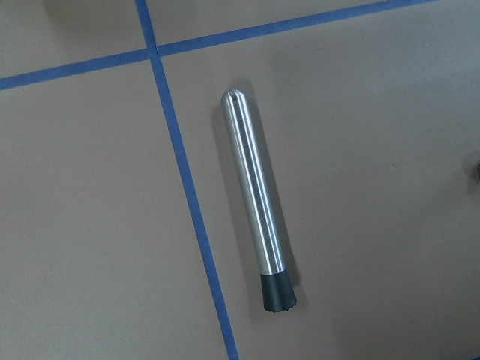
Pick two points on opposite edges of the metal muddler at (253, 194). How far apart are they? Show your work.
Physical size ≈ 20.6 cm
Opposite edges: (227, 91), (282, 309)
Size in the image = √((282 − 227)² + (309 − 91)²) = 225 px
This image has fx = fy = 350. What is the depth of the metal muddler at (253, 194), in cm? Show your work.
Depth = focal length × physical size ÷ size in the image = 350 × 20.6 ÷ 225 = 32.0 cm
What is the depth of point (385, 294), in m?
0.365
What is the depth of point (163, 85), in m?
0.321
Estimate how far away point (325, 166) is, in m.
0.348
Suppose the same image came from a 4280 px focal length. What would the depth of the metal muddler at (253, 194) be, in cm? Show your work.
Depth = focal length × physical size ÷ size in the image = 4280 × 20.6 ÷ 225 = 391.9 cm
